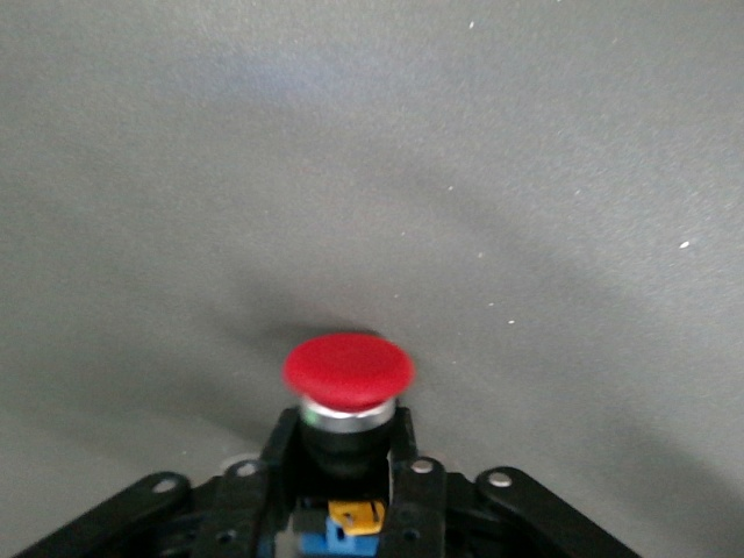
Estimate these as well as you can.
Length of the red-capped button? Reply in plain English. A ruler laid along the red-capped button would read about 0.039 metres.
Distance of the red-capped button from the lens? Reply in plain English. The distance between the lens and the red-capped button is 0.132 metres.
